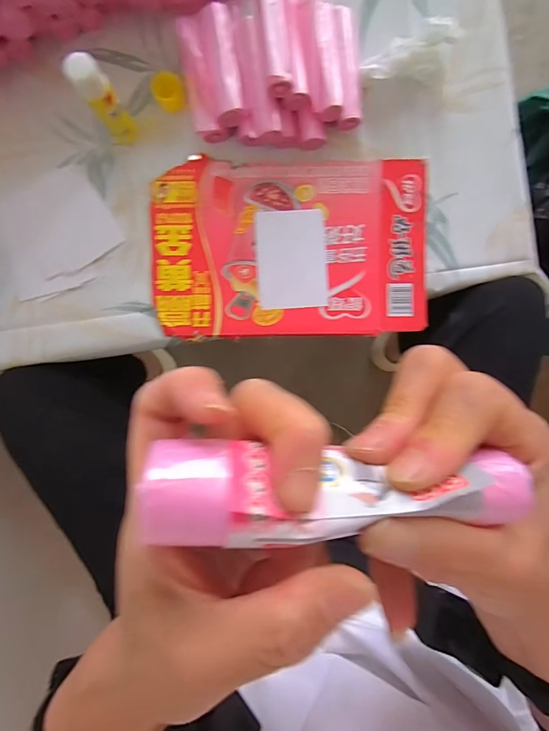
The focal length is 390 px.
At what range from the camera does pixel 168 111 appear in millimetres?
436

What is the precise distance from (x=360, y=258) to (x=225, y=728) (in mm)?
424

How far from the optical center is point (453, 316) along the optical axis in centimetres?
46.6

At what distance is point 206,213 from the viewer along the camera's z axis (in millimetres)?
450

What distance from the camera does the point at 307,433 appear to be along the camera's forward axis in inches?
4.56

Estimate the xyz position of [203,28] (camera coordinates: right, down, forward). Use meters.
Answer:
(-0.077, -0.364, 0.415)

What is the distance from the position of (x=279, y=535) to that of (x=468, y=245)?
1.472 ft

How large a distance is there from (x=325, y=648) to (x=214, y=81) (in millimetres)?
537

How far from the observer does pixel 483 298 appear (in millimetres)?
446

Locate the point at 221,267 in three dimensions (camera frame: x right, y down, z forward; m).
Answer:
(-0.063, -0.116, 0.455)

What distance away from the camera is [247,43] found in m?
0.404

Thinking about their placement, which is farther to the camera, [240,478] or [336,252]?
[336,252]

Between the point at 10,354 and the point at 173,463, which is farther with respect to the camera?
the point at 10,354

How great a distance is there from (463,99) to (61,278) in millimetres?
511

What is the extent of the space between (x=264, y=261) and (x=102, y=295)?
199mm

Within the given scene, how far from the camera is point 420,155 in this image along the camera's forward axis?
1.463 feet

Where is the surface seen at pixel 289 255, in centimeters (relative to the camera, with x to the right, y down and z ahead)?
(1.8, -12.9, 45.3)

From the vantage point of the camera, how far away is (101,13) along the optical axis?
43.1 centimetres

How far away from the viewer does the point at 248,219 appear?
1.476 ft

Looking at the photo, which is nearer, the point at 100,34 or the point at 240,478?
the point at 240,478

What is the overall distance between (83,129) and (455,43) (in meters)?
0.430
